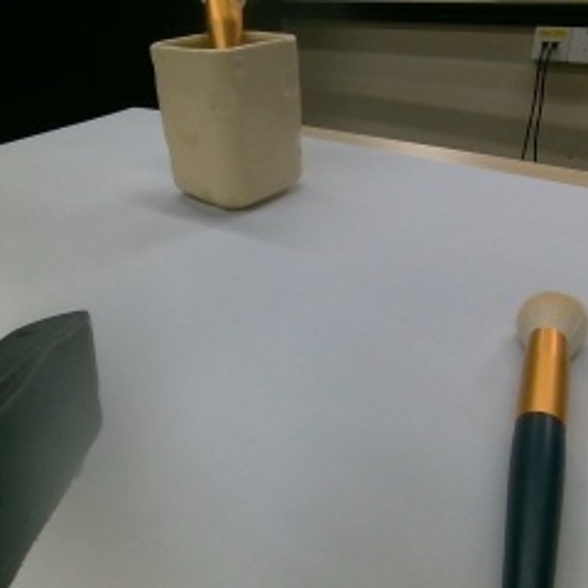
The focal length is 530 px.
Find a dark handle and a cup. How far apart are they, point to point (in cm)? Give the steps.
Dark handle: at (537, 452), depth ≈ 17.1 cm
Cup: at (226, 89), depth ≈ 33.4 cm
Difference in the image plane ≈ 21.9 cm
Depth difference = 33.4 − 17.1 = 16.3 cm
Total distance = √(difference in the image plane² + depth difference²) = √(21.9² + 16.3²) = 27.3 cm
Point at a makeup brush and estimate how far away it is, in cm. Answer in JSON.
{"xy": [552, 314], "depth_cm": 22.2}
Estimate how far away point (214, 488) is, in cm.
18.2
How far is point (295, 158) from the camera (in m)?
0.396
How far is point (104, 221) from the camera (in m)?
0.379
